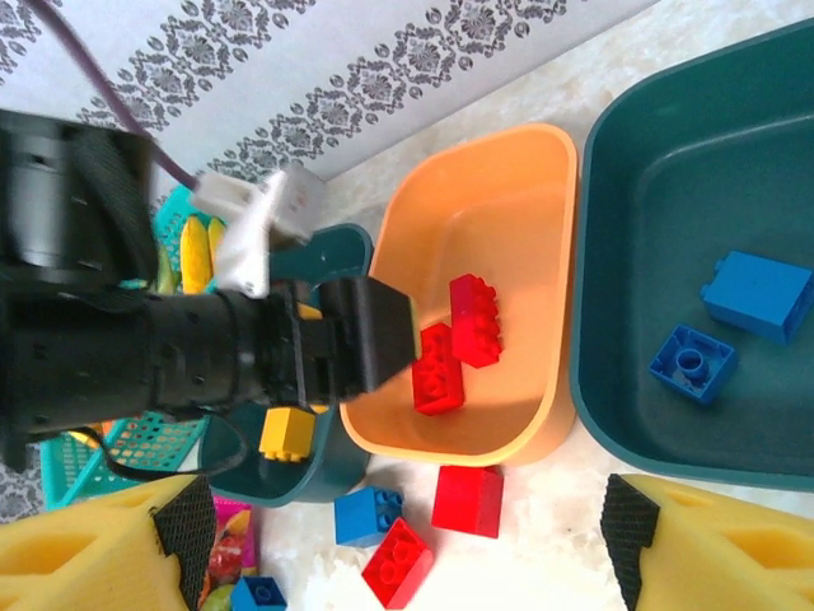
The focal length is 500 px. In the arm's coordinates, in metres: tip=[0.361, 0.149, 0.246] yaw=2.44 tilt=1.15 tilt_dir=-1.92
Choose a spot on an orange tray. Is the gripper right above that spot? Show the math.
Orange tray: at (485, 210)
Going straight down, the gripper lands at: (689, 579)
Error right in the picture ≈ -0.079 m
Error up in the picture ≈ 0.287 m
Picture right, in the arm's axes = (cos(yaw), sin(yaw)) = (cos(2.44), sin(2.44)) = (-0.764, 0.645)
Picture up, in the arm's axes = (-sin(yaw), cos(yaw)) = (-0.645, -0.764)
Move = error right × picture right + error up × picture up = -0.079 × (-0.764, 0.645) + 0.287 × (-0.645, -0.764) = (-0.125, -0.270) m
Target = tip + move = (0.361, 0.149) + (-0.125, -0.270) = (0.236, -0.121) m
Length of the move = √((-0.125)² + (-0.270)²) = 0.298 m
Lined up (within 0.02 m)? 0.298 ≥ 0.02, so no
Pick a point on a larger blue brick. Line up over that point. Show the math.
Larger blue brick: at (365, 514)
Going straight down, the gripper lands at: (689, 579)
Error right in the picture ≈ -0.189 m
Error up in the picture ≈ 0.049 m
Picture right, in the arm's axes = (cos(yaw), sin(yaw)) = (cos(2.44), sin(2.44)) = (-0.764, 0.645)
Picture up, in the arm's axes = (-sin(yaw), cos(yaw)) = (-0.645, -0.764)
Move = error right × picture right + error up × picture up = -0.189 × (-0.764, 0.645) + 0.049 × (-0.645, -0.764) = (0.113, -0.159) m
Target = tip + move = (0.361, 0.149) + (0.113, -0.159) = (0.474, -0.010) m
Length of the move = √(0.113² + (-0.159)²) = 0.195 m
Lined up to begin with (within 0.02 m)? 0.195 ≥ 0.02, so no
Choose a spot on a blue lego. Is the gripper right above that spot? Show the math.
Blue lego: at (761, 295)
Going straight down, the gripper lands at: (689, 579)
Error right in the picture ≈ 0.076 m
Error up in the picture ≈ 0.121 m
Picture right, in the arm's axes = (cos(yaw), sin(yaw)) = (cos(2.44), sin(2.44)) = (-0.764, 0.645)
Picture up, in the arm's axes = (-sin(yaw), cos(yaw)) = (-0.645, -0.764)
Move = error right × picture right + error up × picture up = 0.076 × (-0.764, 0.645) + 0.121 × (-0.645, -0.764) = (-0.136, -0.043) m
Target = tip + move = (0.361, 0.149) + (-0.136, -0.043) = (0.225, 0.106) m
Length of the move = √((-0.136)² + (-0.043)²) = 0.143 m
Lined up (within 0.02 m)? 0.143 ≥ 0.02, so no
